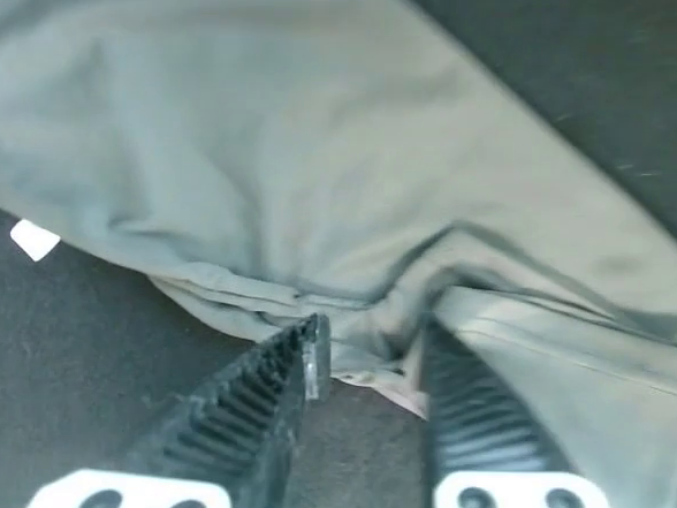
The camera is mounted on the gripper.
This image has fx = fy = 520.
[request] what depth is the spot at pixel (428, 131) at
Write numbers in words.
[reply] twenty-one centimetres
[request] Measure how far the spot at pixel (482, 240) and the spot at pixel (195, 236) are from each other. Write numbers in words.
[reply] eleven centimetres
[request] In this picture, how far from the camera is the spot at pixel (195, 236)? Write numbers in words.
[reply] seventeen centimetres
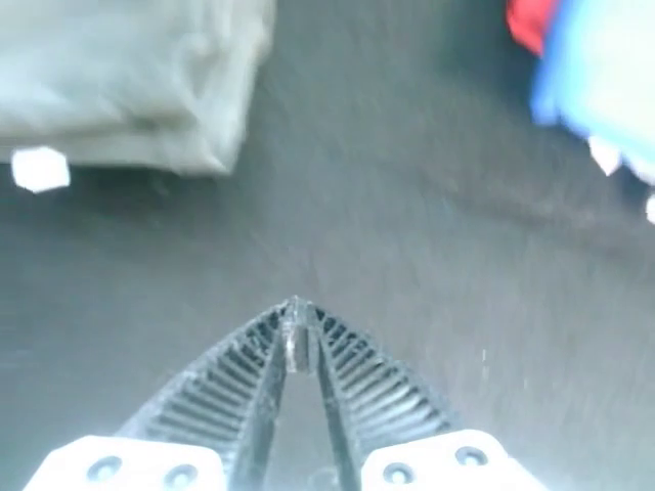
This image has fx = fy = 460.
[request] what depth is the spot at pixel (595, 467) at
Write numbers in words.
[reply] twenty-two centimetres
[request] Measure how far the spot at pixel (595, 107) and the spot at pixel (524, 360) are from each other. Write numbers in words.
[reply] twelve centimetres
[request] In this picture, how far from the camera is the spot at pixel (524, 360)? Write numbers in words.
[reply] twenty-one centimetres
